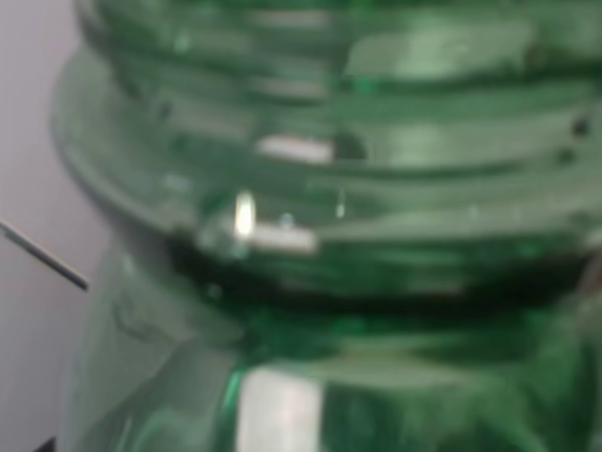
Input: what depth is the surface at (50, 368) at
Answer in cm.
Output: roughly 41.1 centimeters
Input: How far back from the lens is the surface at (12, 173)? Answer in cm.
Output: roughly 37.4 centimeters
Input: Work out how far the surface at (11, 434) is from the camera's viewpoint. Answer in cm.
Output: roughly 39.4 centimeters
Input: Give the depth of the surface at (55, 388) relative to the camera. Answer in cm.
Output: roughly 41.3 centimeters
Input: How far is it from the surface at (50, 368) over to the surface at (55, 388)? Answer in cm.
Output: roughly 1.3 centimeters
Input: How far is the surface at (40, 372) from me, looking through this camera? Answer in cm.
Output: roughly 40.6 centimeters
